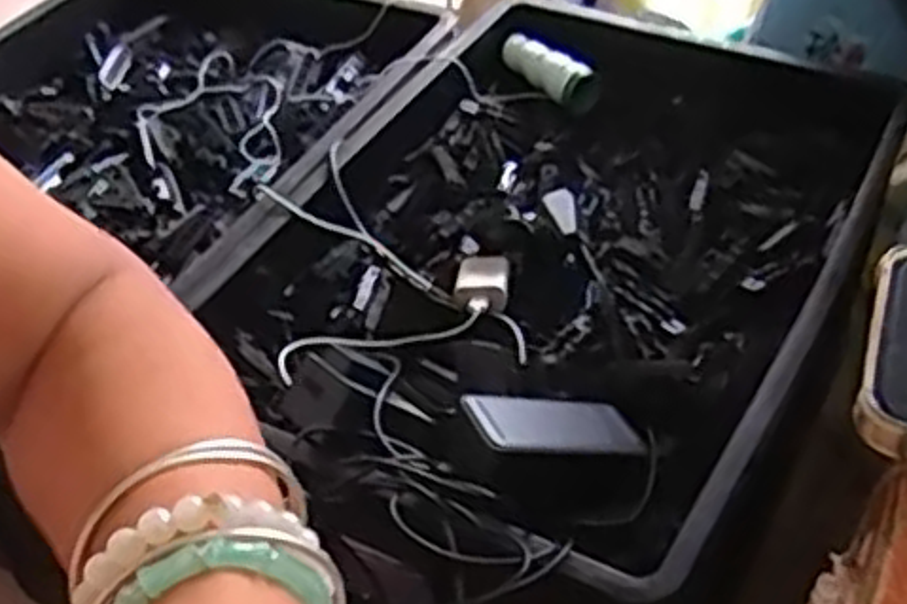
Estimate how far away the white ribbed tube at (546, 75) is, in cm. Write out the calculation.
Endpoints: (500, 53), (589, 103)
Physical size ≈ 9.5 cm
Size in the image = √((589 - 500)² + (103 - 53)²) = 102 px
Focal length ≈ 1090 px
Depth = focal length · physical size / size in the image = 1090 · 9.5 / 102 = 101.5 cm
